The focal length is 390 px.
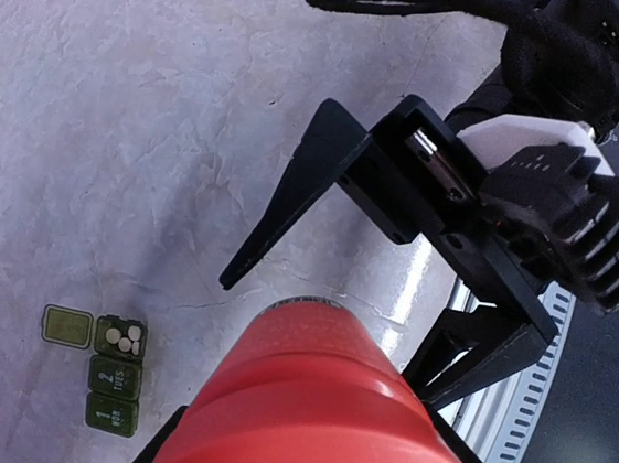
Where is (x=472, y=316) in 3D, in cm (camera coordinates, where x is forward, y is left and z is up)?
(17.2, -7.8, -4.0)

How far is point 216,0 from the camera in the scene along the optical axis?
0.343 metres

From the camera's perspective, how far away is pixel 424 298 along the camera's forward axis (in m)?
0.300

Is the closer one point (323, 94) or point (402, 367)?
point (402, 367)

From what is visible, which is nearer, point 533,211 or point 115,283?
point 533,211

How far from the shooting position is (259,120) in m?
0.319

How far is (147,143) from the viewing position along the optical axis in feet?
1.004

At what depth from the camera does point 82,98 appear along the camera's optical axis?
12.20 inches

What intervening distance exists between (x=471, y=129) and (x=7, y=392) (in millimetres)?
390

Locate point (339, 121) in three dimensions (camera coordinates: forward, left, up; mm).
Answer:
(131, -10, 38)

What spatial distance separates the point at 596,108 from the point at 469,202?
2.90 inches

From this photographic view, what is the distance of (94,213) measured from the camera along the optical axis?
0.290m

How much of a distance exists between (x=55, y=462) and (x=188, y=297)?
19.8 centimetres

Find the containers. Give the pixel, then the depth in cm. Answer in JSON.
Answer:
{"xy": [113, 376], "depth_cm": 24.4}

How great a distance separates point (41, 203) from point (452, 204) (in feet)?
1.064

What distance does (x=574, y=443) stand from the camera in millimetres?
280

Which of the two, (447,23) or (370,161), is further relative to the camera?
(447,23)

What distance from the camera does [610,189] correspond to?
7.3cm
